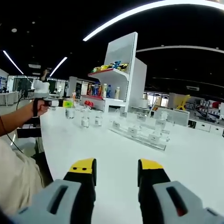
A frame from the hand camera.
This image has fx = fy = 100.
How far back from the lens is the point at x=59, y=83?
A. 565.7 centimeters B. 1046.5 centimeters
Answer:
A.
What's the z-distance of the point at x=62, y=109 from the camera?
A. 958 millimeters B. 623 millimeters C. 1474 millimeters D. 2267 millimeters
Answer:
A.
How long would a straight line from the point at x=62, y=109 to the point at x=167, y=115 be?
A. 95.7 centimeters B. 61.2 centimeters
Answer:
A.
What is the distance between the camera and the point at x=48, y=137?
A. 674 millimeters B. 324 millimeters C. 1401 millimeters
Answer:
B.
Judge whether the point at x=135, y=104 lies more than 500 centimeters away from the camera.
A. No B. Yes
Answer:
A.
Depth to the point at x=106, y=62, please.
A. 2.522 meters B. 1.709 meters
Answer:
B.
